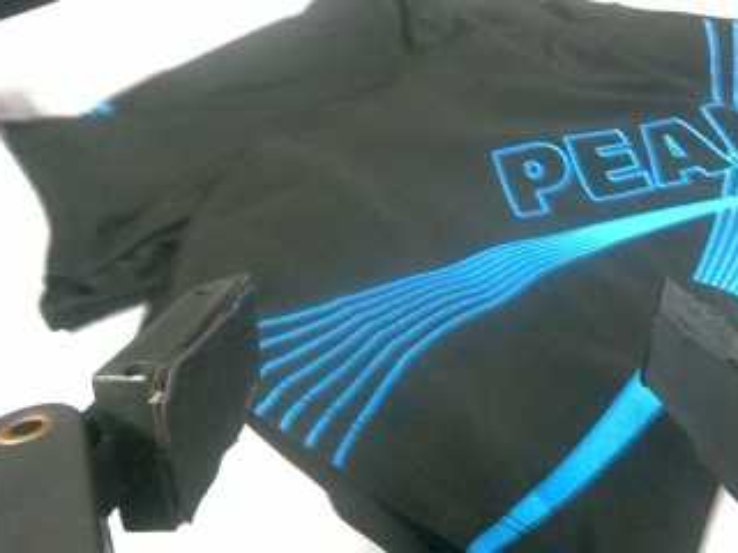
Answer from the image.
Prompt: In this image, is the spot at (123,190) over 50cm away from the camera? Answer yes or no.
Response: no

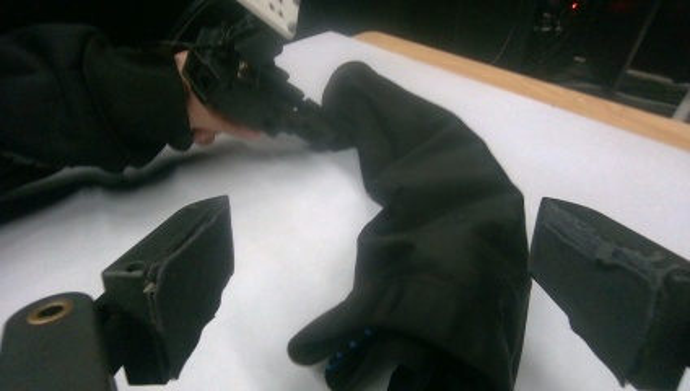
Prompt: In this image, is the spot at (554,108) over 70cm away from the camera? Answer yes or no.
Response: no

